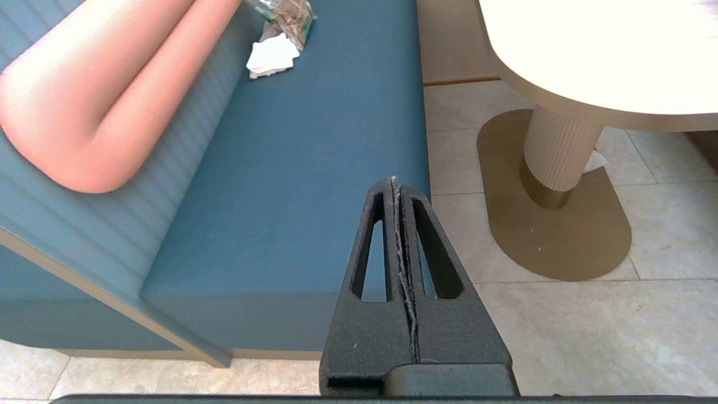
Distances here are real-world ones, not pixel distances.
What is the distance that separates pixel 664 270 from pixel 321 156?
951 mm

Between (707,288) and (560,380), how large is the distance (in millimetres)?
462

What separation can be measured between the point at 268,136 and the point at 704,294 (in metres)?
1.129

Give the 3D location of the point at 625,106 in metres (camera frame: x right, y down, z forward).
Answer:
(0.253, -0.096, 0.343)

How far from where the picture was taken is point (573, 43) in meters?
0.406

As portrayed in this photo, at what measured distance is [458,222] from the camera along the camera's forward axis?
3.710ft

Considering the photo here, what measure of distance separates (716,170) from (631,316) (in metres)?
0.586

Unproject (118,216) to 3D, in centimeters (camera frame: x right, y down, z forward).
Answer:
(-38.1, 1.5, 57.0)

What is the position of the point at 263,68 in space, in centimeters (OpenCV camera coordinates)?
(-25.1, -36.3, 94.8)

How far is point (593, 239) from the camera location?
40.62 inches

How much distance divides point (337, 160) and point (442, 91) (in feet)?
3.235

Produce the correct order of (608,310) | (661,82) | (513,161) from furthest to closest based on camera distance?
(513,161)
(608,310)
(661,82)

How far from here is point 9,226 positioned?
0.419 metres

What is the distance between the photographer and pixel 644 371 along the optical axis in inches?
32.21

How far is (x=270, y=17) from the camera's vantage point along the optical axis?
1.035 meters

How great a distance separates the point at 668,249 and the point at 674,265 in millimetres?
48

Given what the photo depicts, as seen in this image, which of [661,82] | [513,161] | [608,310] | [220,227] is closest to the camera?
[661,82]

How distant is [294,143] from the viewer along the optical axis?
768mm

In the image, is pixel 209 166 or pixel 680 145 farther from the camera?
pixel 680 145

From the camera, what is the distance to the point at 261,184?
714 mm

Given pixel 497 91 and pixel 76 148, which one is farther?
pixel 497 91

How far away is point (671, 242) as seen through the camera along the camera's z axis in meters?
0.992

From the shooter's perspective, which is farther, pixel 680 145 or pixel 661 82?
pixel 680 145
